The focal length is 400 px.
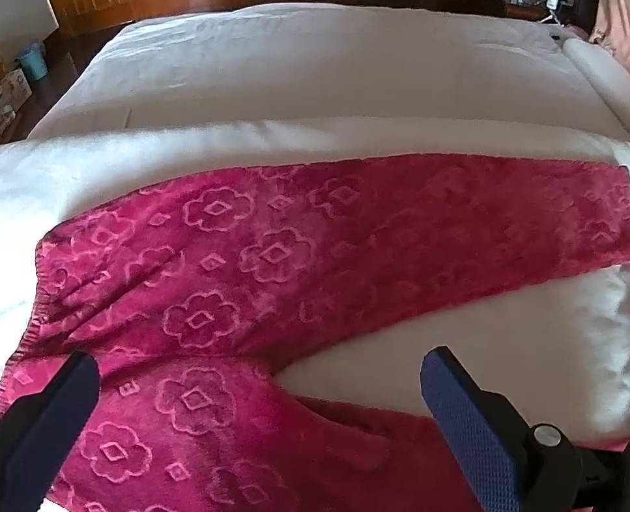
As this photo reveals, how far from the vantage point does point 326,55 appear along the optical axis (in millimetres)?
1148

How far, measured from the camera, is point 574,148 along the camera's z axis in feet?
2.150

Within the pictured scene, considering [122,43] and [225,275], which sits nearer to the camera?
[225,275]

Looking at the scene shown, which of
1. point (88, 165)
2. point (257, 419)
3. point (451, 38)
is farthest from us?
point (451, 38)

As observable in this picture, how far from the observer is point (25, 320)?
0.513 metres

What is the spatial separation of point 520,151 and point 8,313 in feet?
3.089

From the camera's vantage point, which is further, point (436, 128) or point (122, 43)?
point (122, 43)

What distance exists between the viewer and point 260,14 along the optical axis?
4.542 ft

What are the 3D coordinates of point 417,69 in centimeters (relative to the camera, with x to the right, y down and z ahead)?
(32.4, -55.7, 110.0)

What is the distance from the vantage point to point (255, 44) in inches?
47.65

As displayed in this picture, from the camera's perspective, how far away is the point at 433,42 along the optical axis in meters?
1.225

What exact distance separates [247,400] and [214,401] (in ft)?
0.121

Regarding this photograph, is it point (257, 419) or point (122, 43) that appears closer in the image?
point (257, 419)

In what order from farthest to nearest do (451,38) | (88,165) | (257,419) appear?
(451,38) → (88,165) → (257,419)

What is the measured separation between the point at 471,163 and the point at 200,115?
69.7 cm

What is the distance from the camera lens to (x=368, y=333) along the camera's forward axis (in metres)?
0.502

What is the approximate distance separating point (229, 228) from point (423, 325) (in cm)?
28.6

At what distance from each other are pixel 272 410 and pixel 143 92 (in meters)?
1.043

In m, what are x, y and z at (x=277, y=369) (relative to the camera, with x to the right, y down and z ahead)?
(-0.043, 0.136, 0.468)

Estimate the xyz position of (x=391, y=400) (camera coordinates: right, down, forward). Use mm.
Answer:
(93, 170, 446)

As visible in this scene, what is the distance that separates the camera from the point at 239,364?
16.86 inches

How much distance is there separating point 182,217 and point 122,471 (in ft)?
1.108

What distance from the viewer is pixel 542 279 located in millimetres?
526
